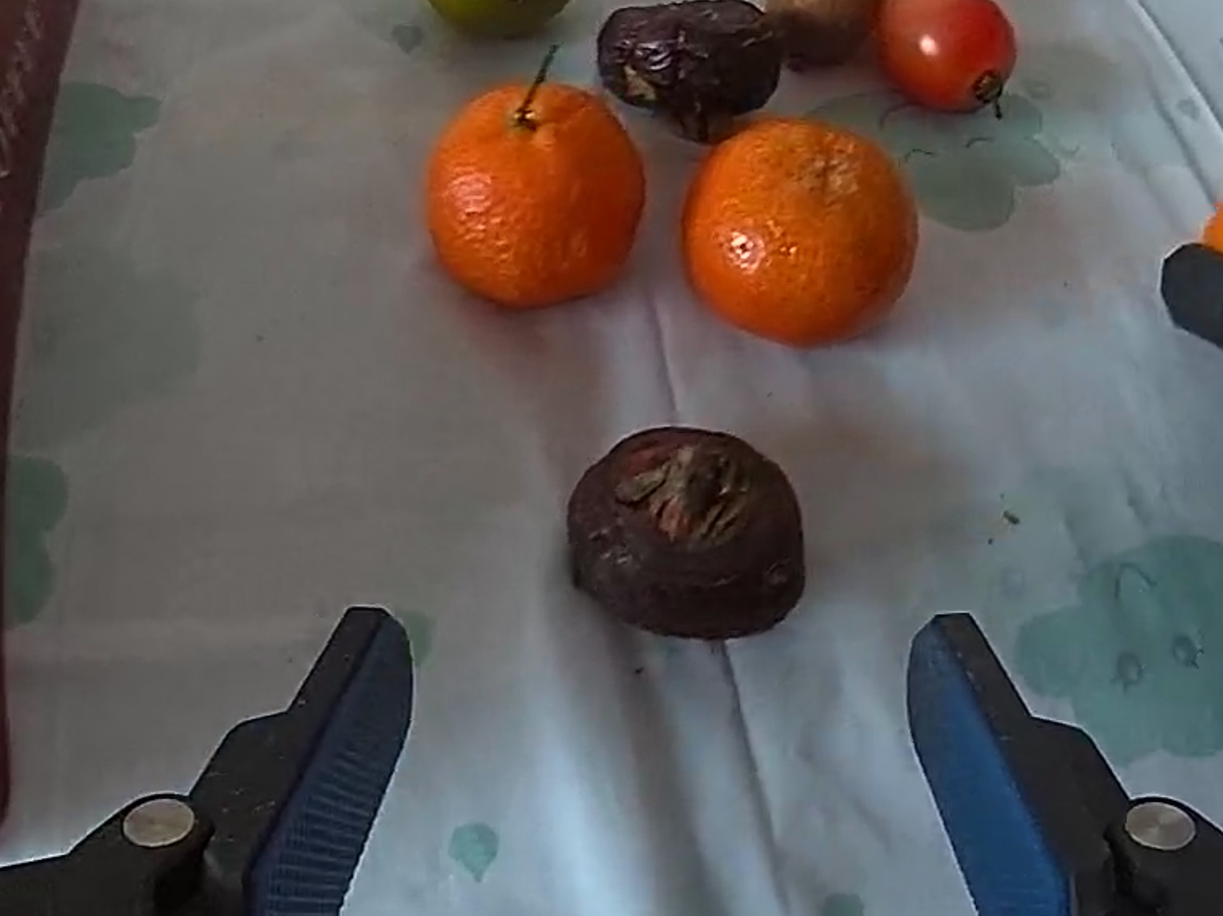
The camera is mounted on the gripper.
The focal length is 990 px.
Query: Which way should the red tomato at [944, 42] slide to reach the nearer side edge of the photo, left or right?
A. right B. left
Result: A
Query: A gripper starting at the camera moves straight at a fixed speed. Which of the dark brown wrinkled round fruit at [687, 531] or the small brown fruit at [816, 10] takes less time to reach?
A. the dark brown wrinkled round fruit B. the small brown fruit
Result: A
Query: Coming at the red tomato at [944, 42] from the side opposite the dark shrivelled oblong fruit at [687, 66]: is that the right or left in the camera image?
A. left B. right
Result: B
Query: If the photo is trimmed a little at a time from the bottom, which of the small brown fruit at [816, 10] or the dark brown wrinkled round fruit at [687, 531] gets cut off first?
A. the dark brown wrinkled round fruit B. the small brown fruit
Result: A
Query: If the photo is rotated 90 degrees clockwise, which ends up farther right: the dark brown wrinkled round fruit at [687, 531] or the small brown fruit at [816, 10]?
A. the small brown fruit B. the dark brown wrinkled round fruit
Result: A
